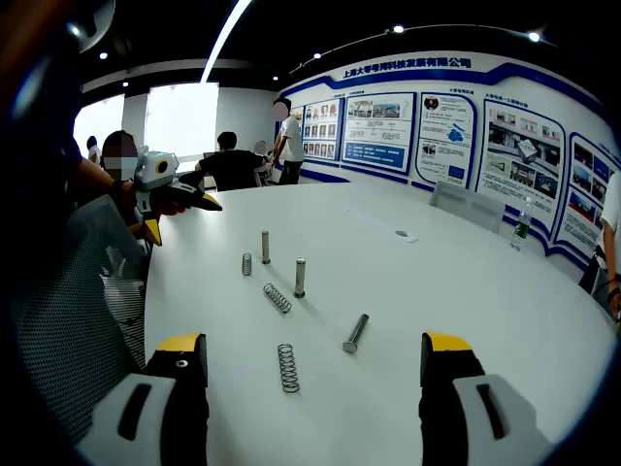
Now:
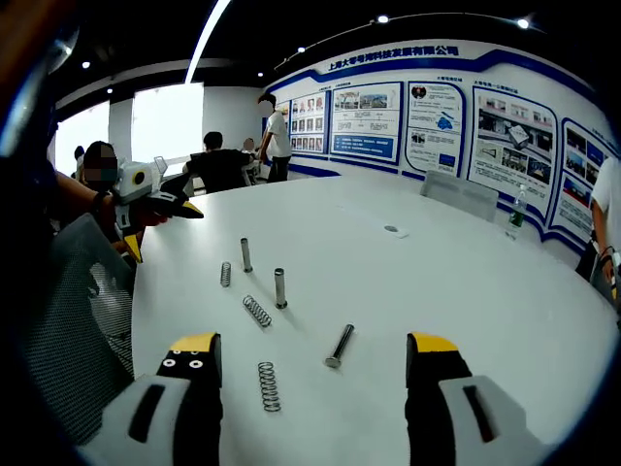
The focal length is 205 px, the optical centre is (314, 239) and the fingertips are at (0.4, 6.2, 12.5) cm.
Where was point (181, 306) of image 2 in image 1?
[199, 292]
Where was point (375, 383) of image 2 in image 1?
[389, 370]
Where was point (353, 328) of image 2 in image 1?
[368, 318]
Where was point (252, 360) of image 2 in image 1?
[272, 342]
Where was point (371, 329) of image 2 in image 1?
[383, 323]
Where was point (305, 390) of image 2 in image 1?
[322, 373]
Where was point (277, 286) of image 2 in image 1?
[297, 276]
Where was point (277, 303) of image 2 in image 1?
[296, 292]
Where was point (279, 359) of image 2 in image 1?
[298, 343]
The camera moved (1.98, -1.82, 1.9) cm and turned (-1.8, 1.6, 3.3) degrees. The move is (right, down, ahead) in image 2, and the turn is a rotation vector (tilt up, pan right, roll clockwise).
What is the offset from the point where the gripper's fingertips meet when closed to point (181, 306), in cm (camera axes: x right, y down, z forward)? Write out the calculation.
Match in image 1: (199, 292)
Lens distortion: too large to triangulate
Estimated depth ≈ 24.1 cm
Right of the camera ≈ -19.1 cm
Down from the camera ≈ 9.6 cm
Offset = (right, down, depth) - fingertips = (-19.1, 9.6, 24.1) - (0.4, 6.2, 12.5) = (-19.5, 3.4, 11.6) cm
Between the fingers? no
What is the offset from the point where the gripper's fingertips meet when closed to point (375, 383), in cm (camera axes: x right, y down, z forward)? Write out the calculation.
Match in image 1: (389, 370)
Lens distortion: too large to triangulate
Estimated depth ≈ 16.4 cm
Right of the camera ≈ 6.3 cm
Down from the camera ≈ 14.6 cm
Offset = (right, down, depth) - fingertips = (6.3, 14.6, 16.4) - (0.4, 6.2, 12.5) = (5.9, 8.4, 3.9) cm
Between the fingers? no
